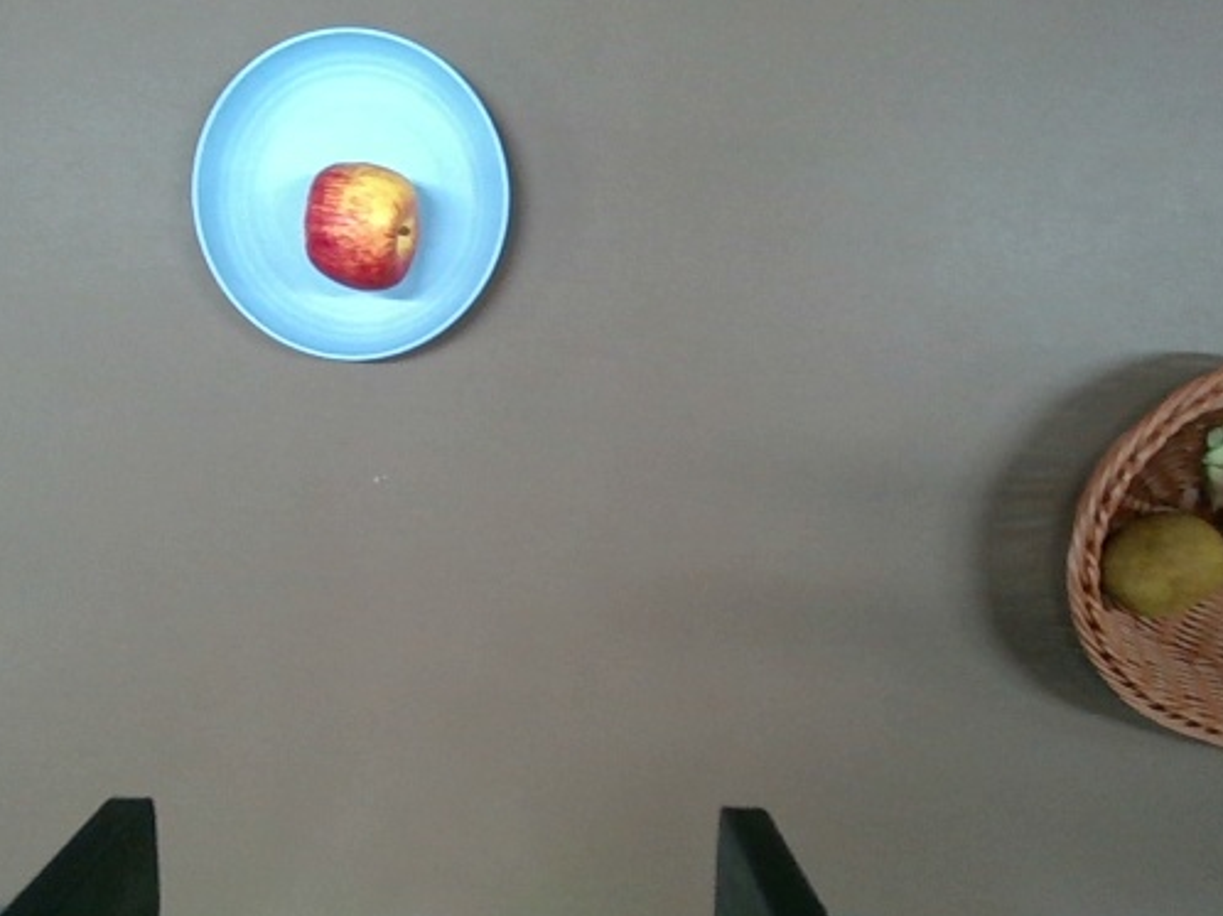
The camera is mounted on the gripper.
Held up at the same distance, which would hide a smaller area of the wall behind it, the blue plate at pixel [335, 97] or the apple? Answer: the apple
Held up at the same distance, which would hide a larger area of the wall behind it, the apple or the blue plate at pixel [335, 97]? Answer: the blue plate
